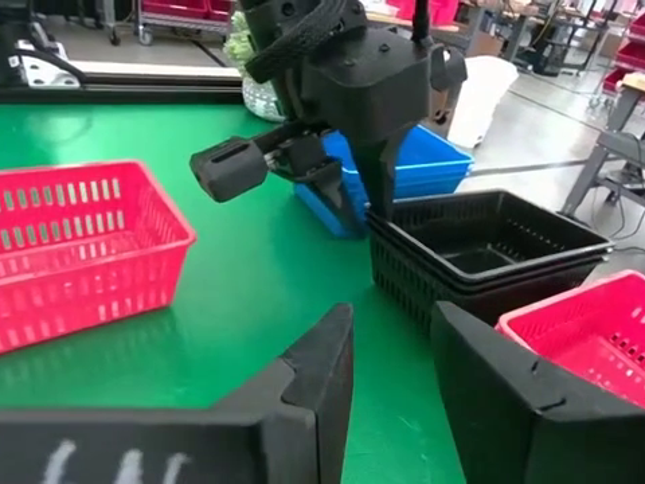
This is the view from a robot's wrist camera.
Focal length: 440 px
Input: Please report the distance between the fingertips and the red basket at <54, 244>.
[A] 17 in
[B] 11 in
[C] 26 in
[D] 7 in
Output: [B]
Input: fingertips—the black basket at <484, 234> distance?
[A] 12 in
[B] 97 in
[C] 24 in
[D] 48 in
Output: [A]
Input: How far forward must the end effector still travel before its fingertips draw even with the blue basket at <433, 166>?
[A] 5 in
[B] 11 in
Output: [B]
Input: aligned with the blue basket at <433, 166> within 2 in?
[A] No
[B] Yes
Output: [A]
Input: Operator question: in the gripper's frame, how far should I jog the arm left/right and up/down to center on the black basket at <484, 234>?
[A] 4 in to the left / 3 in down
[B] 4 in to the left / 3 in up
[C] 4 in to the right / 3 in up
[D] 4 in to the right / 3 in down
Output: [D]
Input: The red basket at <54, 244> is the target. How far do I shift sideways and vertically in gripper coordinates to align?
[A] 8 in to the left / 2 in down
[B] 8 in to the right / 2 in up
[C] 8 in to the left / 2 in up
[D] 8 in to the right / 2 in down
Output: [A]
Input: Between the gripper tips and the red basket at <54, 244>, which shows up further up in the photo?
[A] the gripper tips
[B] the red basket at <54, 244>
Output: [B]
